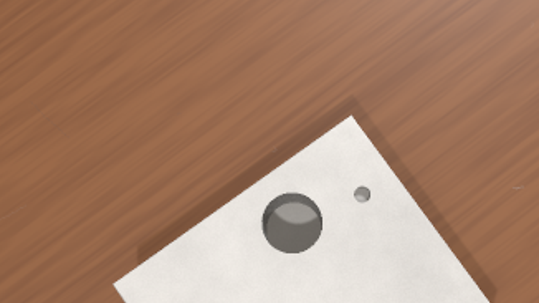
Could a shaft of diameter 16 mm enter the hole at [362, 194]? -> No
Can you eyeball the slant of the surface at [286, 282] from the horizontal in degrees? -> ~0°
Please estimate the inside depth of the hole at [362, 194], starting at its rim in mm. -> ~4 mm
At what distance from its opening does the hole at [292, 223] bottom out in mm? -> ~42 mm
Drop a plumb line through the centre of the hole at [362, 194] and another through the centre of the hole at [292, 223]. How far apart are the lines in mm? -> ~34 mm
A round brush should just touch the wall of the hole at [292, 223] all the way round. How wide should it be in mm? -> ~28 mm
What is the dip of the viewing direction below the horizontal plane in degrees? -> ~80°
